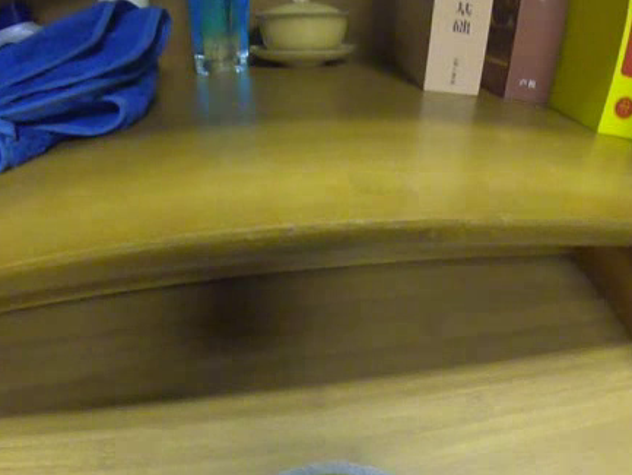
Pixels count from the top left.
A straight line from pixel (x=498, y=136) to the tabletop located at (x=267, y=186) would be 14.6cm long.
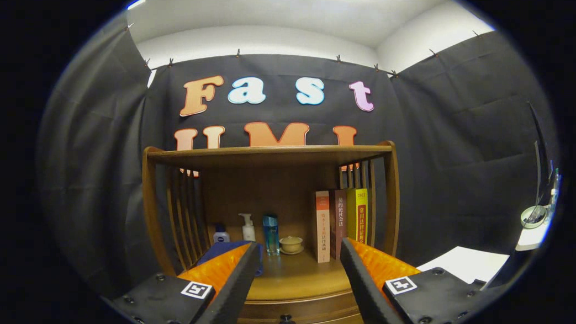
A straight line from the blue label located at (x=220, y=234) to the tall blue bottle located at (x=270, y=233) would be 20.5cm long.
